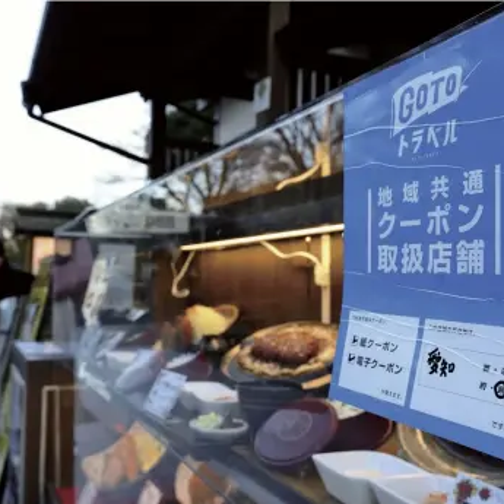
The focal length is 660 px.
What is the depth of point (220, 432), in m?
1.682
